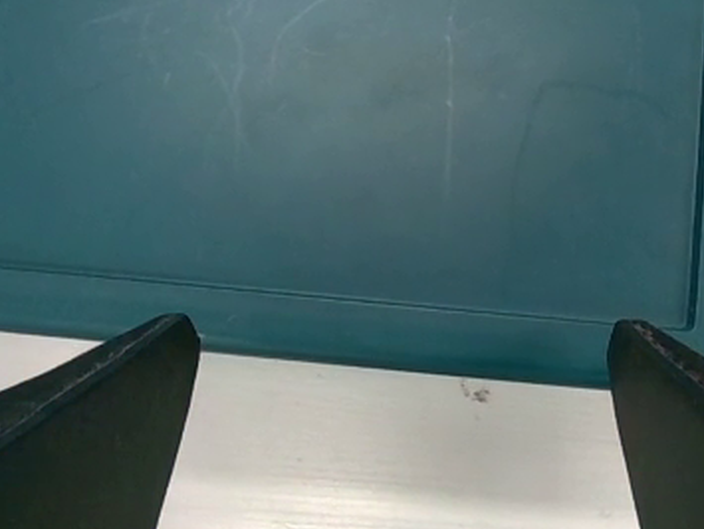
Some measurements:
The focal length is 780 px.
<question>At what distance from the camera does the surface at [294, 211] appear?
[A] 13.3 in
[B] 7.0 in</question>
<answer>B</answer>
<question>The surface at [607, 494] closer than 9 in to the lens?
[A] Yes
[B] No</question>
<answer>B</answer>
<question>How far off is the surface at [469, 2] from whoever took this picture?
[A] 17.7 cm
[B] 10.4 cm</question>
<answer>A</answer>
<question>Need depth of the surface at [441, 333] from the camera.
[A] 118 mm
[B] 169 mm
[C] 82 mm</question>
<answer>B</answer>
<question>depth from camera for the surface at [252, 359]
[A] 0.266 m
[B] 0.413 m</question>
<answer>B</answer>
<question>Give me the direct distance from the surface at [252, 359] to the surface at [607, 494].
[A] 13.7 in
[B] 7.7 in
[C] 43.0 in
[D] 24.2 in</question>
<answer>B</answer>
